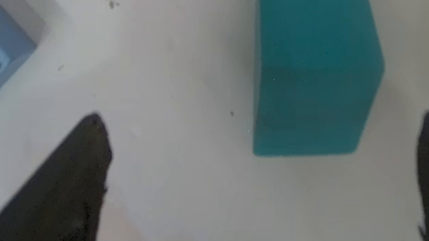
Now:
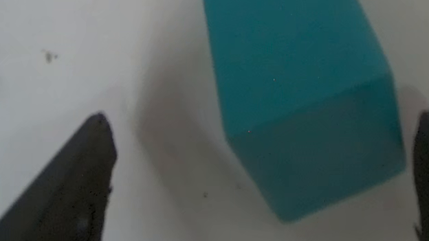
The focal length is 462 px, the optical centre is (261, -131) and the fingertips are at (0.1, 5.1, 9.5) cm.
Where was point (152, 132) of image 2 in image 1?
[193, 65]
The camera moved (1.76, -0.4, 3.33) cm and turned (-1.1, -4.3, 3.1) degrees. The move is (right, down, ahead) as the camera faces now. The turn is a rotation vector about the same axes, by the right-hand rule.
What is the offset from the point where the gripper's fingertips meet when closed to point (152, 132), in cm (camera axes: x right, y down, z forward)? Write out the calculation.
Same point in image 1: (193, 65)
Lens distortion: small
Corrected for the turn = (193, 65) rotated by (1.1, 4.3, -3.1) degrees = (239, 56)
Parallax in x = 239 - 152 = 87 px
Pixels from centre = 239 - 261 = -22 px
Depth = (focal length · move right - pixels from centre · move ahead) / parallax = (462 · 1.76 - (-22) · 3.33) / 87 = (813.12 - (-73.26)) / 87 = 886.38 / 87 = 10.2 cm
Right of the camera ≈ -2.4 cm
Down from the camera ≈ 5.4 cm
Offset = (right, down, depth) - fingertips = (-2.4, 5.4, 10.2) - (0.1, 5.1, 9.5) = (-2.5, 0.3, 0.7) cm
Between the fingers? maybe
